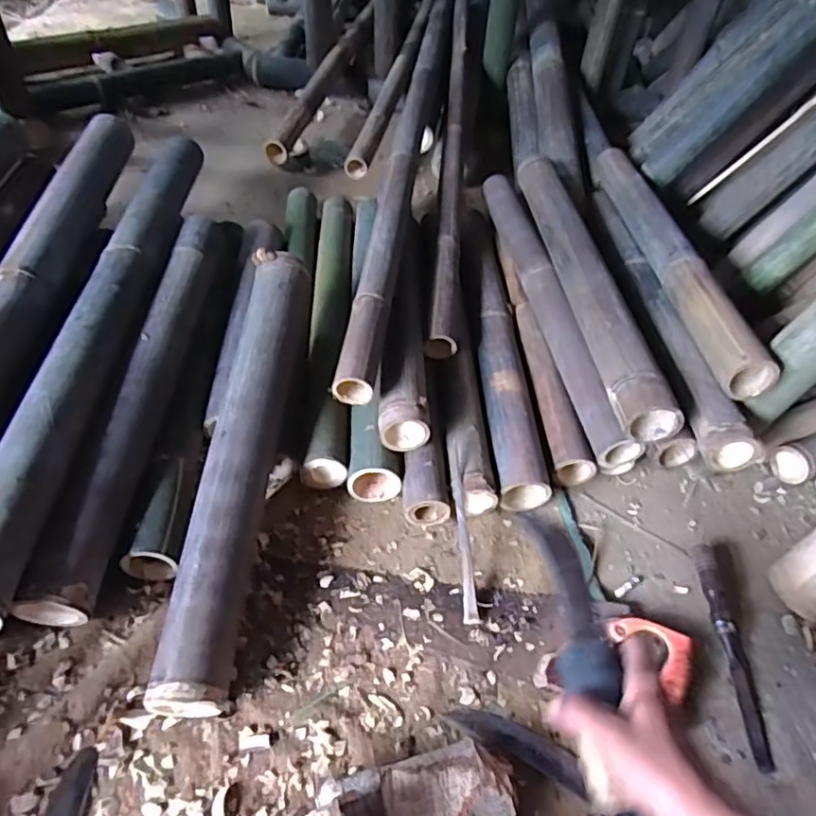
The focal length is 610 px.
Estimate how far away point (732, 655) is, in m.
0.67
